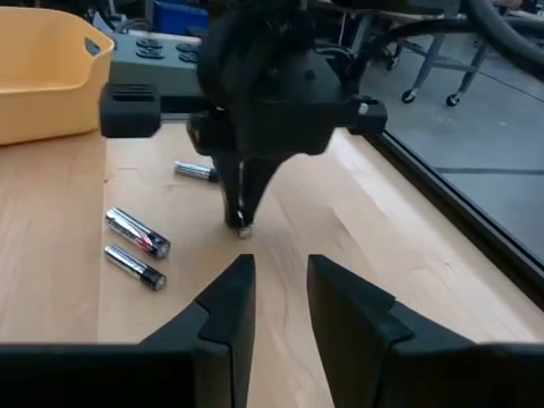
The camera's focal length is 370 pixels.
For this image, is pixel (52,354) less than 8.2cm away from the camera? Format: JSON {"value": true}
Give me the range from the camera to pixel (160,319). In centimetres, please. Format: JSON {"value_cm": 20.1}
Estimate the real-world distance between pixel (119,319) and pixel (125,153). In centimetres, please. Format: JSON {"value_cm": 17.8}
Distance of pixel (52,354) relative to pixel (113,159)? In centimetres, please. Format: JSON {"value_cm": 31.0}
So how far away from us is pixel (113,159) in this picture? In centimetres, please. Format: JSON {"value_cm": 31.6}
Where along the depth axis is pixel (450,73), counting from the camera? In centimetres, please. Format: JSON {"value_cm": 417.1}
